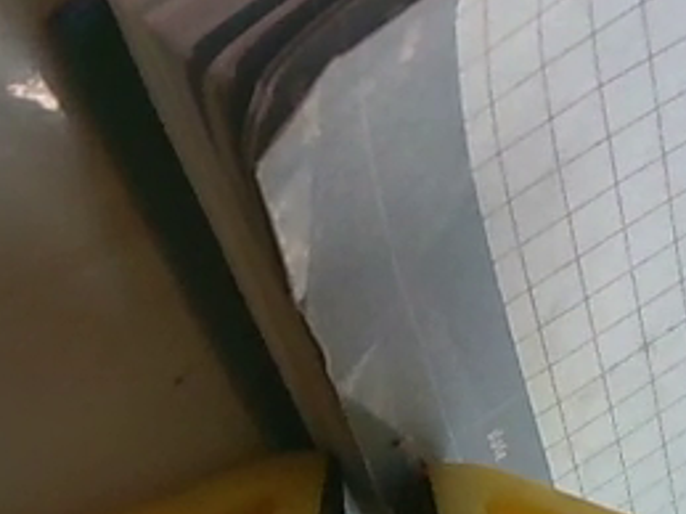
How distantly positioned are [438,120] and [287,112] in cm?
1.3

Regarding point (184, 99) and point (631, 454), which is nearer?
point (184, 99)

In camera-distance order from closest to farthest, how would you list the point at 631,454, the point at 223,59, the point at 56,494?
the point at 223,59 → the point at 56,494 → the point at 631,454

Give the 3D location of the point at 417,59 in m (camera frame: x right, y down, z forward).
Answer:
(0.005, -0.013, 0.068)

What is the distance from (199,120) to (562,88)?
0.029 metres

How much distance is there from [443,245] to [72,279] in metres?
0.027

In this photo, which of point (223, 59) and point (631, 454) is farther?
point (631, 454)

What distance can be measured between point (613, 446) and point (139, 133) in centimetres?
6.1

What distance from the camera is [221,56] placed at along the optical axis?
2.47 inches

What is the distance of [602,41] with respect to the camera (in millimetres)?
79

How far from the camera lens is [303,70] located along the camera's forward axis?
6.3 centimetres

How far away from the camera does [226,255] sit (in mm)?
79

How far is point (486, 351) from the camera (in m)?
0.089

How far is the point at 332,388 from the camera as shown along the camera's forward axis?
0.264 ft

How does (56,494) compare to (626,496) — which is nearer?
(56,494)

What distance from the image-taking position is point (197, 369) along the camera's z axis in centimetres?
8.7

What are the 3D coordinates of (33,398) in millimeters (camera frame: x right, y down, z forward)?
(-22, 10, 78)

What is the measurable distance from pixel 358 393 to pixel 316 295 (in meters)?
0.011

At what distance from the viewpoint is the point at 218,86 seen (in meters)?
0.063

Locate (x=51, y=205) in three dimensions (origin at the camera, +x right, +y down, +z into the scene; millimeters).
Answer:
(-20, -4, 72)

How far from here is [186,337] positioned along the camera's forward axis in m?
0.085

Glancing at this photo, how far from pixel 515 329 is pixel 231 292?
0.079 feet

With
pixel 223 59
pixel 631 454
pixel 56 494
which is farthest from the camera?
pixel 631 454
